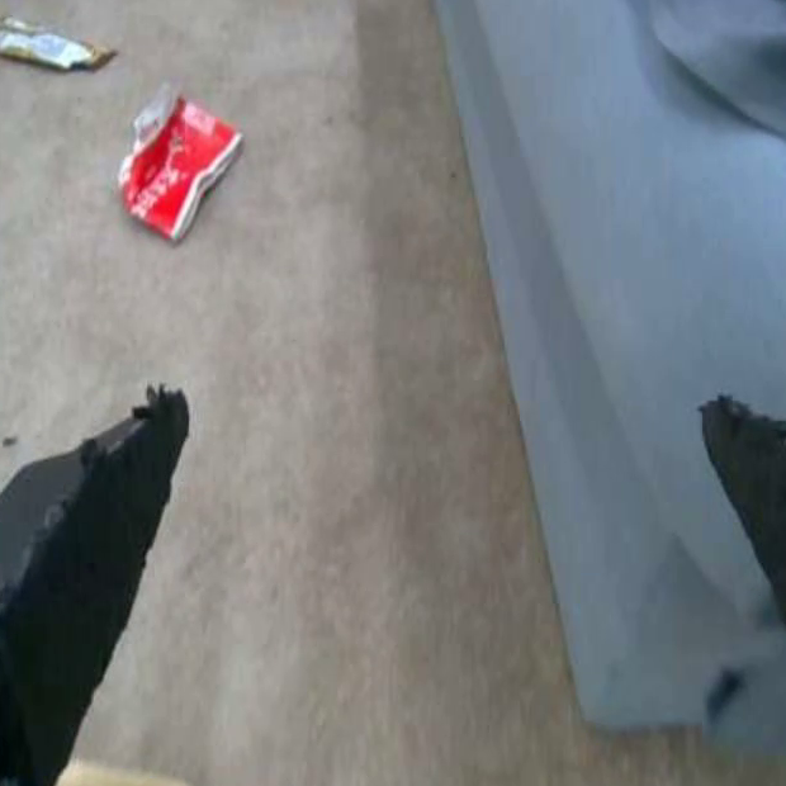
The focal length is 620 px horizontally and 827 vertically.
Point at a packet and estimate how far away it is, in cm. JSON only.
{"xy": [176, 162], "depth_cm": 69.4}
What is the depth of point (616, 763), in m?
0.39
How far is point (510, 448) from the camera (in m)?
0.52
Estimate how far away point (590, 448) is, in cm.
34.4
